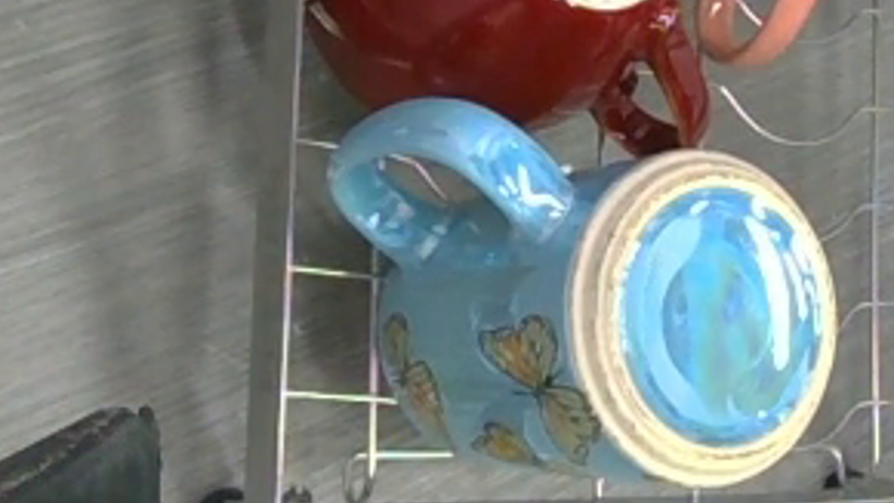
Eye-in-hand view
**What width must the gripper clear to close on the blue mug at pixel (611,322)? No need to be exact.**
Roughly 3 in.

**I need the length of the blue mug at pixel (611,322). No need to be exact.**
Roughly 5 in.

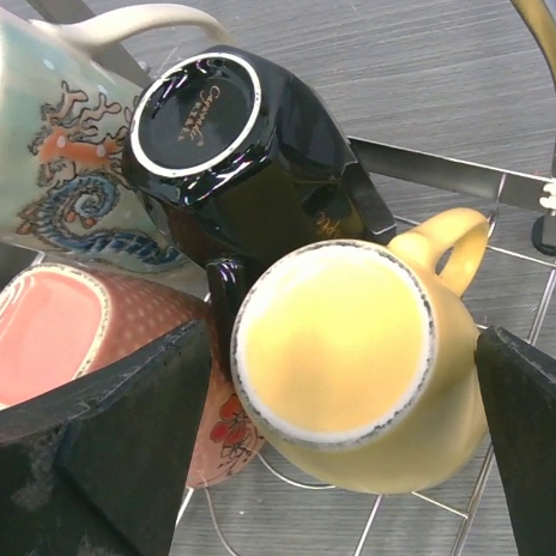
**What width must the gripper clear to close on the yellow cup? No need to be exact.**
Roughly 3 in.

